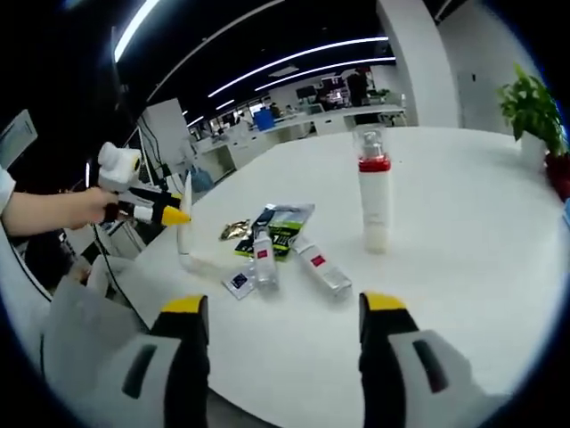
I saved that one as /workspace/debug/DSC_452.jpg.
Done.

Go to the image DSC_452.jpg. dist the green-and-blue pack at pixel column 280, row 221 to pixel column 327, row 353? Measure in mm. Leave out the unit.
261
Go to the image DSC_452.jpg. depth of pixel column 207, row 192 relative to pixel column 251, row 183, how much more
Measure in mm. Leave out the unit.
2851
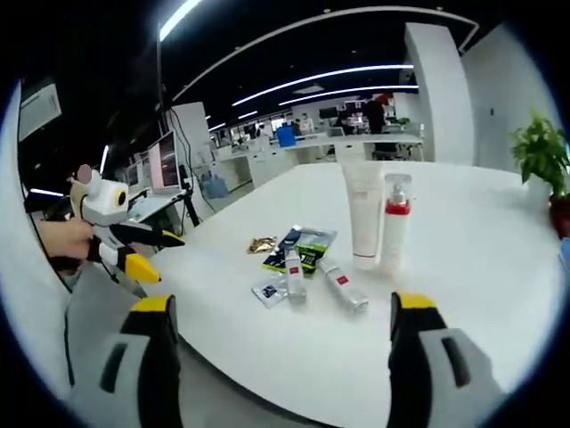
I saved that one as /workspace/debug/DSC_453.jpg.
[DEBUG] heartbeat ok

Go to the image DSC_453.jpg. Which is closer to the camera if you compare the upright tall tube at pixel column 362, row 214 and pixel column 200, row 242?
upright tall tube at pixel column 362, row 214
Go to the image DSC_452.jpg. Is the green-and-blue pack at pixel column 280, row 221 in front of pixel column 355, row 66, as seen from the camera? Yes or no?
Yes
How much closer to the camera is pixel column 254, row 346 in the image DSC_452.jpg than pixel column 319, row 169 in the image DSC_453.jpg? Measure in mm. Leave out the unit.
878
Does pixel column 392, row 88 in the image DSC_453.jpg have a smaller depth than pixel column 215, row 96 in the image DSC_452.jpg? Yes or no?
Yes
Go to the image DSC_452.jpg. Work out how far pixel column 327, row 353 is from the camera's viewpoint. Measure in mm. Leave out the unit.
143
